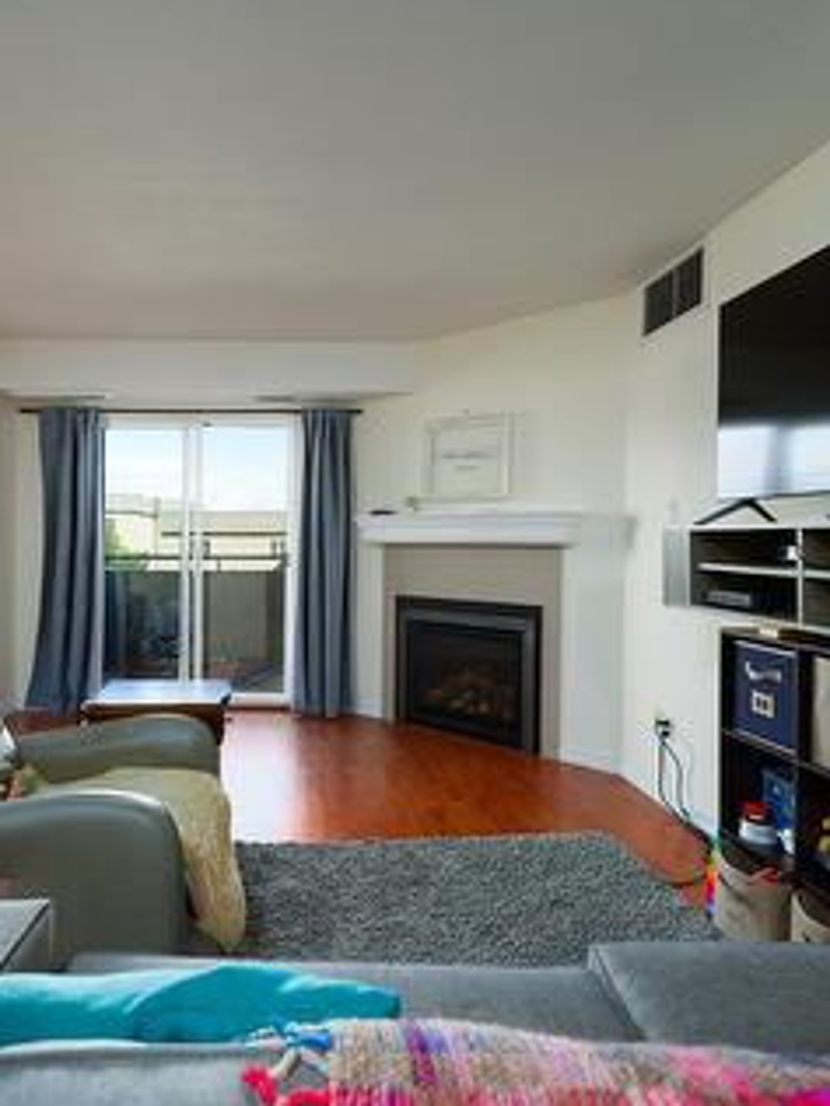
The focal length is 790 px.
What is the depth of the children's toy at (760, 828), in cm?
224.8
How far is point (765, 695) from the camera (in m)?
2.152
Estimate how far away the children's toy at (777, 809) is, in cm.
227.3
